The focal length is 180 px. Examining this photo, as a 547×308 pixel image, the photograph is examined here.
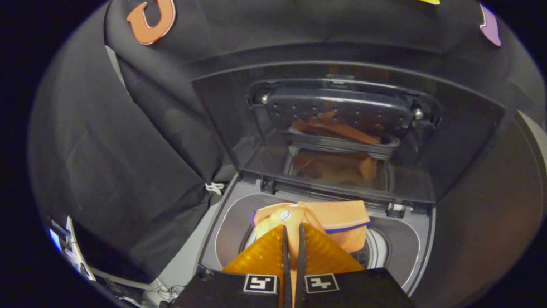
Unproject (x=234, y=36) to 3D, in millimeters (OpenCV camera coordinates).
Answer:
(-122, -372, 386)

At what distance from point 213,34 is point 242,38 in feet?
0.340

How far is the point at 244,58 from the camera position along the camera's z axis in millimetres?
449

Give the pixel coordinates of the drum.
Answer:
(377, 250)

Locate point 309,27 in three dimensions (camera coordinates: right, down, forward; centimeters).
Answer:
(7.1, -34.6, 31.3)

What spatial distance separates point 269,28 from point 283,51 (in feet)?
0.279

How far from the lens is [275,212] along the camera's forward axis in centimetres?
15.8

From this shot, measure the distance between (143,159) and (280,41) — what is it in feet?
2.955

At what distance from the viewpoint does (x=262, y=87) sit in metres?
0.177

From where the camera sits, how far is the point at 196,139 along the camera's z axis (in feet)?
3.136

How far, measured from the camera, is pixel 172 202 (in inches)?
40.82

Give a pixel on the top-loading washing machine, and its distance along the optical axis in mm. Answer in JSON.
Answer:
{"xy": [230, 219], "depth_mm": 300}

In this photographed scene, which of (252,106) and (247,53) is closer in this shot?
(252,106)

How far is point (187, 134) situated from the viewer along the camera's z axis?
2.954ft

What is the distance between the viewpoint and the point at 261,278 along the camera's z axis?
6.5 centimetres

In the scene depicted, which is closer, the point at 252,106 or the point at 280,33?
the point at 252,106

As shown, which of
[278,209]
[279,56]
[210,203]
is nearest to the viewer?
[278,209]

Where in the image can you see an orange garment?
[344,218]

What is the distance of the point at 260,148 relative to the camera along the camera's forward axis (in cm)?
27.2

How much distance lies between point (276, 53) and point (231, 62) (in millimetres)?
150
